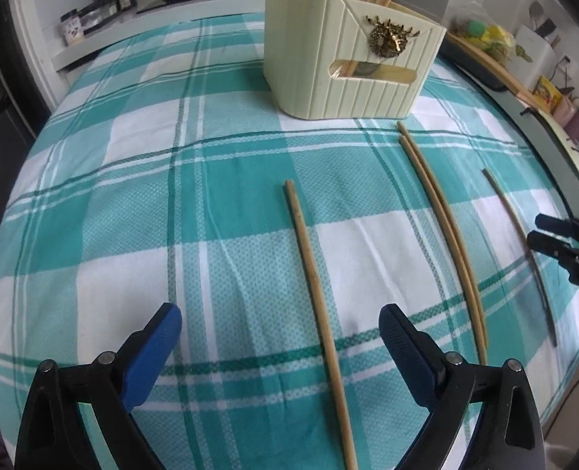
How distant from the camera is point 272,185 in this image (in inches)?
6.94

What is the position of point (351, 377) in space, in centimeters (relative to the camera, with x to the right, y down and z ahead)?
(3.6, 8.1, 12.1)

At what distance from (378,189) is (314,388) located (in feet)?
0.486

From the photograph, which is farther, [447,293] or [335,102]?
[335,102]

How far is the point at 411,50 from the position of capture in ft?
0.508

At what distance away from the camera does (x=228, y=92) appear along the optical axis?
231 mm

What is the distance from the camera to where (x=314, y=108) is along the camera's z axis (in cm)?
20.4

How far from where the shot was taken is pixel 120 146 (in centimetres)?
18.7

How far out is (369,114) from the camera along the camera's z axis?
0.223m

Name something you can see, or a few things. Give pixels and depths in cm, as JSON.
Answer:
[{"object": "teal checked cloth", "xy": [141, 171], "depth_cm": 17.3}, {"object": "single wooden chopstick", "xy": [313, 272], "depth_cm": 14.8}, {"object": "cream ribbed utensil holder", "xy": [344, 60], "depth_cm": 16.3}]

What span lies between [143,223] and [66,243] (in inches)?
3.05

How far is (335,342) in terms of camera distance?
130 millimetres

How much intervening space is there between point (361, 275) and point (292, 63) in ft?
0.573

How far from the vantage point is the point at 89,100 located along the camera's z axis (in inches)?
9.16

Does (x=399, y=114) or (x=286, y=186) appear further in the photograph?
(x=399, y=114)

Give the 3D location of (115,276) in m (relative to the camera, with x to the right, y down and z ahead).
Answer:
(-0.115, 0.027, 0.133)

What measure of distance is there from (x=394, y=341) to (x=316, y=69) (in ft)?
0.643

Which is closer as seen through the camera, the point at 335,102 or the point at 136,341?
the point at 136,341
